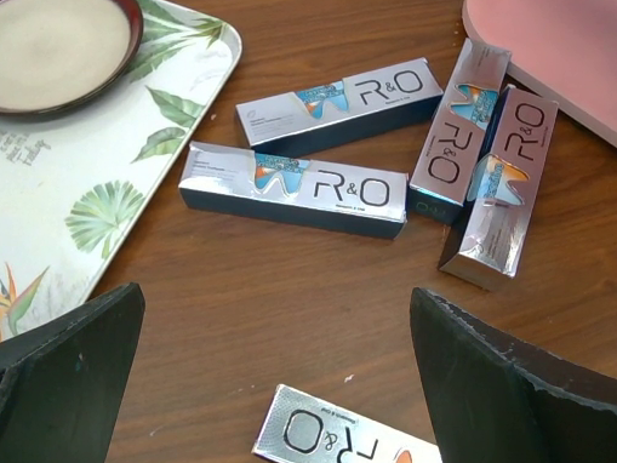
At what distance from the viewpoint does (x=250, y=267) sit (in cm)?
39.7

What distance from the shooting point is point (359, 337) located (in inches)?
14.89

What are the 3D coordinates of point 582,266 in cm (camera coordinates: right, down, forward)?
(23.8, 3.0, 41.2)

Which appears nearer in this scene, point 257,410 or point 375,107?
point 257,410

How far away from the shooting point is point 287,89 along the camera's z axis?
1.565ft

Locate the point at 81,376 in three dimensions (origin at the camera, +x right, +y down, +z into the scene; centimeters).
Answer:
(-5.1, 3.3, 10.6)

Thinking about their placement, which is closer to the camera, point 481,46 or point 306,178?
point 306,178

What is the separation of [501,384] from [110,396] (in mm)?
95

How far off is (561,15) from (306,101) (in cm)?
30.5

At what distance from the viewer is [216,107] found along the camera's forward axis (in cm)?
46.4

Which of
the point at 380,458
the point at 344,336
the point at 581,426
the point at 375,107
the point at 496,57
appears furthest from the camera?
the point at 496,57

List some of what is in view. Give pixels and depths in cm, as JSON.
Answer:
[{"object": "red-rimmed plate", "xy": [35, 38], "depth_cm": 47.0}]

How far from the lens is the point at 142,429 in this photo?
1.126 feet

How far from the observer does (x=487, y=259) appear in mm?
365

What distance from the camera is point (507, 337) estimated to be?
0.338 ft

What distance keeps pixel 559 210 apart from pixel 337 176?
0.696 ft

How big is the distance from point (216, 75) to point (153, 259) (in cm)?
20.1

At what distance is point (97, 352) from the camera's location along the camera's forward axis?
0.373ft
